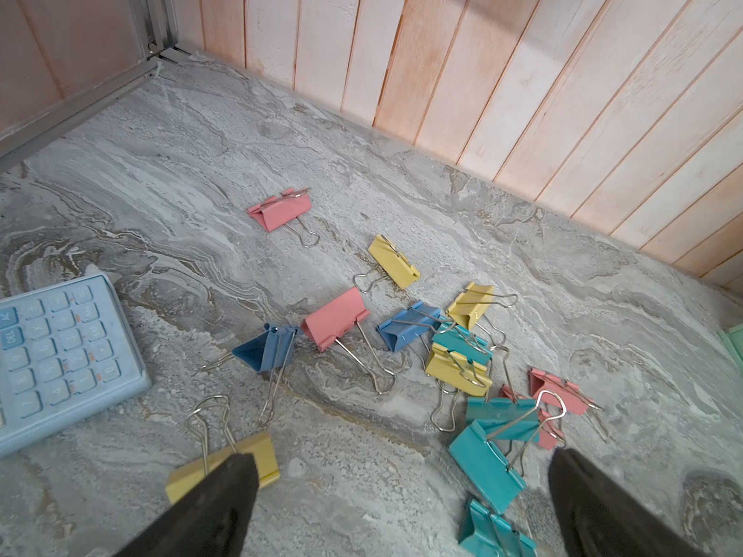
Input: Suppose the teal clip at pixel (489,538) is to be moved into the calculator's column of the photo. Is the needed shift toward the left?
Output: yes
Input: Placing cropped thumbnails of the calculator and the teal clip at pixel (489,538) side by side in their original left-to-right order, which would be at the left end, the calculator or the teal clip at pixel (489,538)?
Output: the calculator
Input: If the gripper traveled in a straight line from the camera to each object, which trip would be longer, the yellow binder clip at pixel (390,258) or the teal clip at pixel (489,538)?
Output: the yellow binder clip
